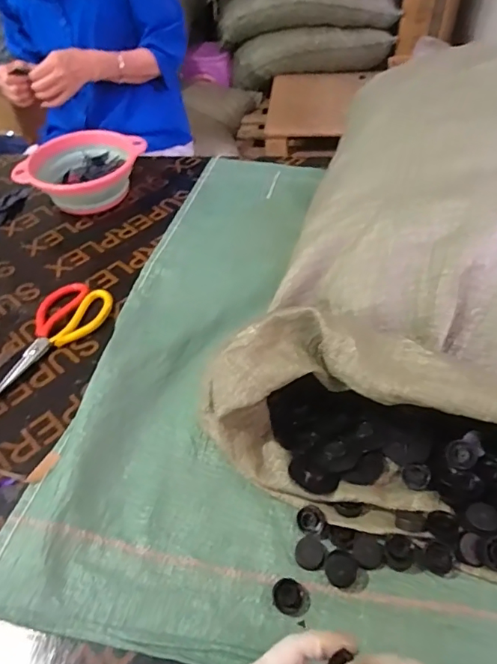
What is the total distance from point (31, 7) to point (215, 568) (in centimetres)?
110.9

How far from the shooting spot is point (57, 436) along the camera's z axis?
0.57m

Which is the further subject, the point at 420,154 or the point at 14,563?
the point at 420,154

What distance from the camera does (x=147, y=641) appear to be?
1.365ft

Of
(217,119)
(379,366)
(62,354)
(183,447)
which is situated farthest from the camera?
(217,119)

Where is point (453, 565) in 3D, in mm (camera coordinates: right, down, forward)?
(187, 212, 443)

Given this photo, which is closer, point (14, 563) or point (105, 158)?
point (14, 563)

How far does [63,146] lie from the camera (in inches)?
34.44

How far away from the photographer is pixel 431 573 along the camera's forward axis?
443 millimetres

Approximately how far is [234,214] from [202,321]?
261 millimetres

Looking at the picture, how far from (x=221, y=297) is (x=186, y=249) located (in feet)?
0.42

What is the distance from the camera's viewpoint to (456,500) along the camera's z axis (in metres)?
0.47

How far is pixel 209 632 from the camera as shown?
0.42m

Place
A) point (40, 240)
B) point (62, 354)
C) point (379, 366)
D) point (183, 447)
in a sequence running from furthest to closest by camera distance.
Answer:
point (40, 240) > point (62, 354) > point (183, 447) > point (379, 366)

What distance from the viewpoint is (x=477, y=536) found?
1.470 ft

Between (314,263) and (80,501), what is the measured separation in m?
0.36

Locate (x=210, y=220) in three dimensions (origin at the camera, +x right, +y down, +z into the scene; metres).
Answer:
(-0.065, -0.191, 0.837)

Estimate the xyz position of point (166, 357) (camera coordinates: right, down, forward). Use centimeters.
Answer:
(-10.5, 3.3, 62.3)

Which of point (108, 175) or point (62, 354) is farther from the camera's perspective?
point (108, 175)

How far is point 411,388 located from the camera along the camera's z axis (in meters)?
0.45

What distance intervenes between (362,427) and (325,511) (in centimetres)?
9.8

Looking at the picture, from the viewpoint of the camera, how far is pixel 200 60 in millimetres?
2413

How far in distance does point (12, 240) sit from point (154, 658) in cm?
68.2
